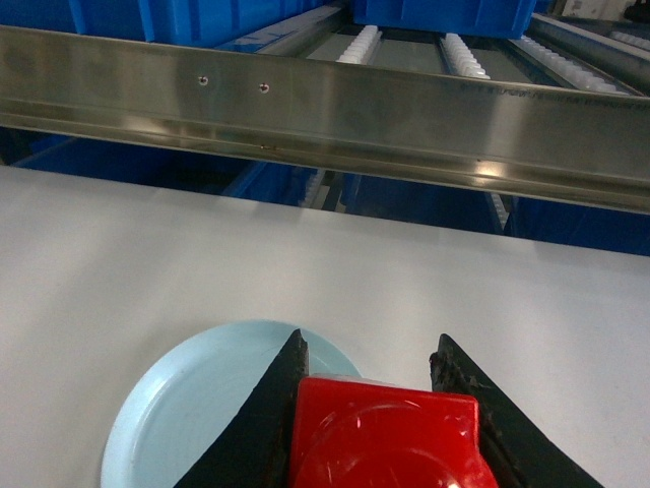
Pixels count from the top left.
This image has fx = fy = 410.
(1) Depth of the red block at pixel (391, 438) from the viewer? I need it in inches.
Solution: The camera is 2.5 inches from the red block at pixel (391, 438).
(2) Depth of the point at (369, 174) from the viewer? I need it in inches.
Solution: The camera is 15.4 inches from the point at (369, 174).
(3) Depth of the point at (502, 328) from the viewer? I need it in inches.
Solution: The camera is 14.7 inches from the point at (502, 328).
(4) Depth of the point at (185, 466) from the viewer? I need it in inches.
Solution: The camera is 10.6 inches from the point at (185, 466).
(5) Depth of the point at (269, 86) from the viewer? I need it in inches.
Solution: The camera is 14.0 inches from the point at (269, 86).
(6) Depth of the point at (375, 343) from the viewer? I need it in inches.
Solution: The camera is 13.9 inches from the point at (375, 343).
